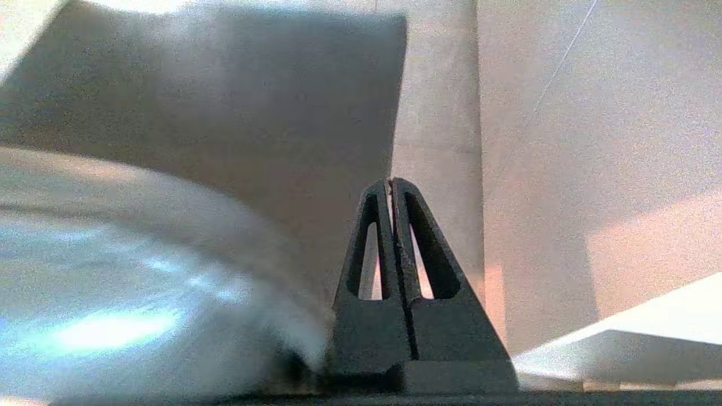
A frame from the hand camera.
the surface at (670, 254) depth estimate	280 millimeters
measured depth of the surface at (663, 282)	284 millimeters
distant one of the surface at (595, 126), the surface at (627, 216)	the surface at (595, 126)
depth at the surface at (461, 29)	1345 millimeters
